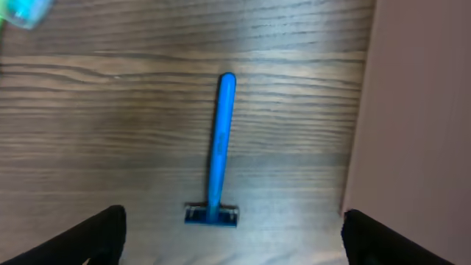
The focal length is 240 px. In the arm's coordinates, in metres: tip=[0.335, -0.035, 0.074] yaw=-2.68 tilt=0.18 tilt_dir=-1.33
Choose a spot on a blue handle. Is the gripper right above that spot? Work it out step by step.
Blue handle: at (226, 96)
Going straight down, the gripper lands at: (230, 149)
Gap right in the image ≈ -0.004 m
Gap up in the image ≈ 0.040 m
Image right, in the arm's axes = (cos(yaw), sin(yaw)) = (cos(-2.68), sin(-2.68)) = (-0.895, -0.445)
Image up, in the arm's axes = (-sin(yaw), cos(yaw)) = (0.445, -0.895)
Move = gap right × image right + gap up × image up = -0.004 × (-0.895, -0.445) + 0.040 × (0.445, -0.895) = (0.021, -0.034) m
Target = tip + move = (0.335, -0.035) + (0.021, -0.034) = (0.356, -0.069) m
Length of the move = √(0.021² + (-0.034)²) = 0.040 m
Lined up (within 0.02 m)? 0.040 ≥ 0.02, so no
